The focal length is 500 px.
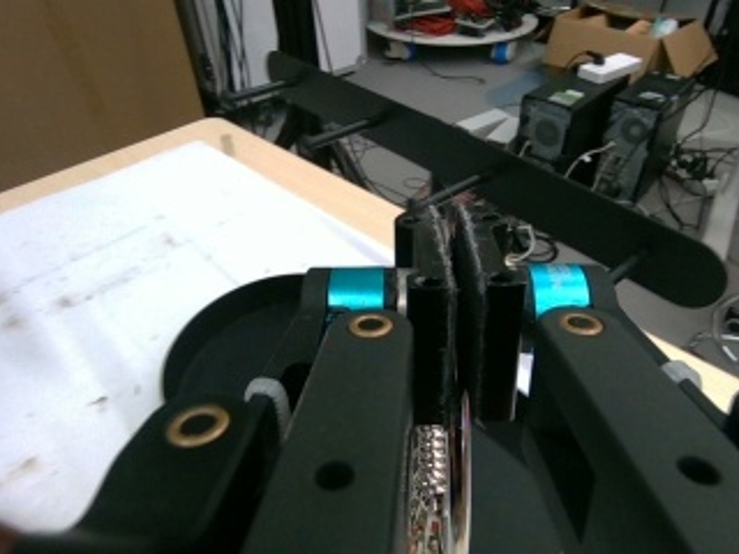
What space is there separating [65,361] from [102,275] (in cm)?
9.5

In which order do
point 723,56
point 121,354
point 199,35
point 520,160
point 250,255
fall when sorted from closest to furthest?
point 520,160 → point 121,354 → point 250,255 → point 199,35 → point 723,56

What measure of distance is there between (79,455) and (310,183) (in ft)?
1.128

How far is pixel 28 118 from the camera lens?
5.380 feet

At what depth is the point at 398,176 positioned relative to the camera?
1.869 metres

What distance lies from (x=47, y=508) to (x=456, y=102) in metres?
2.186

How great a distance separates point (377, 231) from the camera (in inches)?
19.01

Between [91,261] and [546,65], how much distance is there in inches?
94.54

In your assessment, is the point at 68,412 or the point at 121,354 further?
the point at 121,354

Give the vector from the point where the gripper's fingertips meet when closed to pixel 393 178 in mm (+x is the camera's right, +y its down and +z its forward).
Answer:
(76, -370, 1750)

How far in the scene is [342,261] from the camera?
445 millimetres

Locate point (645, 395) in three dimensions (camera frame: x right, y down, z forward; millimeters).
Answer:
(33, 14, 58)

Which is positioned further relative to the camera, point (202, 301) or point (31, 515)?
point (202, 301)

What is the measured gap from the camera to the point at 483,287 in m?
0.084

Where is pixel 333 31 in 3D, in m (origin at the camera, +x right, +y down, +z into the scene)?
(-0.148, -1.043, 2.135)

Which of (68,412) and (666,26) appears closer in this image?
(68,412)

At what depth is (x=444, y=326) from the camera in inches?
3.40

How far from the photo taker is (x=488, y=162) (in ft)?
0.636

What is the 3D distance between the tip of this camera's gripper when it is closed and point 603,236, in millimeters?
86

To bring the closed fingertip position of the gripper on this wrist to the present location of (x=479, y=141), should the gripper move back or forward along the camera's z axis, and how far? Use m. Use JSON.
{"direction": "forward", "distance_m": 0.082}

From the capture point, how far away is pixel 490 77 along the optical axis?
2.427 m

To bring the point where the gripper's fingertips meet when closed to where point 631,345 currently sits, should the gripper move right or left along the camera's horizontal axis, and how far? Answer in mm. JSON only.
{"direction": "right", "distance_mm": 19}

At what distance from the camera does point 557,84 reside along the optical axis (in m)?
1.462

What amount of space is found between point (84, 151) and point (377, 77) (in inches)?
53.57

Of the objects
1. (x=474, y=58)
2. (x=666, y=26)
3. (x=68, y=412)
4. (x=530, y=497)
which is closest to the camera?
(x=530, y=497)

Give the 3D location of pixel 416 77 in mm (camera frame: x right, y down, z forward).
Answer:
(238, -987, 2464)

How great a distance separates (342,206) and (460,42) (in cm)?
231.6
